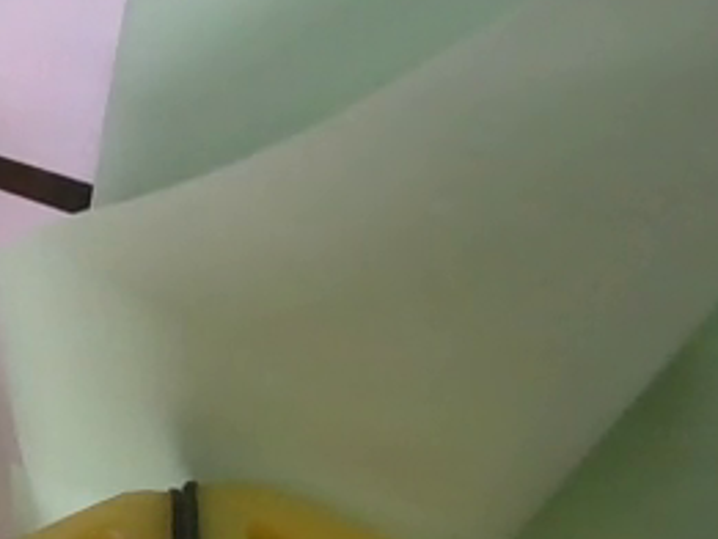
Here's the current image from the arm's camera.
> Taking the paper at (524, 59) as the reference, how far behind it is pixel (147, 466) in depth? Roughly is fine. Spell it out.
three centimetres
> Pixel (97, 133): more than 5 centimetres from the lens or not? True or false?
true
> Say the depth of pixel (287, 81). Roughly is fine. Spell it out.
nine centimetres
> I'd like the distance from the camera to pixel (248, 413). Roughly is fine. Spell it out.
ten centimetres
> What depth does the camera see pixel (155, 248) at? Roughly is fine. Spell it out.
ten centimetres
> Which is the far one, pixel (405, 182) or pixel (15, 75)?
pixel (15, 75)
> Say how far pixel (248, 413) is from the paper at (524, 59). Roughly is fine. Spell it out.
four centimetres
